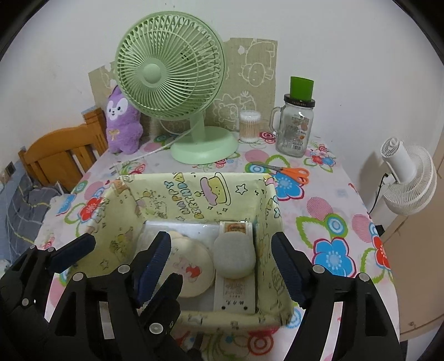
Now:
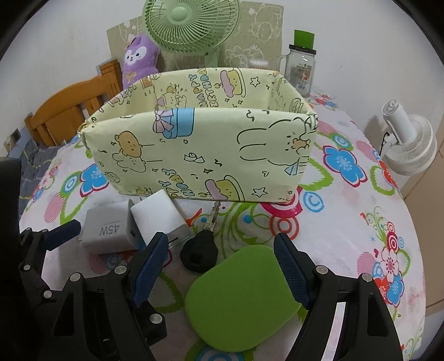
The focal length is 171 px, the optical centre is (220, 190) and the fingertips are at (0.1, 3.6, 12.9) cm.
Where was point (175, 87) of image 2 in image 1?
[151, 193]
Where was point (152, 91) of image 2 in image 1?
[129, 194]
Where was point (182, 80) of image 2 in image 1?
[158, 187]
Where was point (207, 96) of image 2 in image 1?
[188, 204]
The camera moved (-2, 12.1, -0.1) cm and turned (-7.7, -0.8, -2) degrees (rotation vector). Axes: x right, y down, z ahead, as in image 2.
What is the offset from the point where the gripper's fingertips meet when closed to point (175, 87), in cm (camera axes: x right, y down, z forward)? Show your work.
Same point in image 1: (151, 193)
Lens distortion: too large to triangulate
Depth by eye: about 20.8 cm
Right of the camera: about -6.6 cm
Down from the camera: about -14.8 cm
Offset = (right, down, depth) - fingertips = (-6.6, -14.8, 20.8) - (0.1, 3.6, 12.9) = (-6.7, -18.4, 7.9) cm
Is that point where the fingertips would close? no
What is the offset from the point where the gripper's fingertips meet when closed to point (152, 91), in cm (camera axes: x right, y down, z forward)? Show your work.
Same point in image 1: (129, 194)
Lens distortion: too large to triangulate
Depth by eye: about 21.1 cm
Right of the camera: about -10.2 cm
Down from the camera: about -14.8 cm
Offset = (right, down, depth) - fingertips = (-10.2, -14.8, 21.1) - (0.1, 3.6, 12.9) = (-10.3, -18.4, 8.2) cm
Is that point where the fingertips would close? no
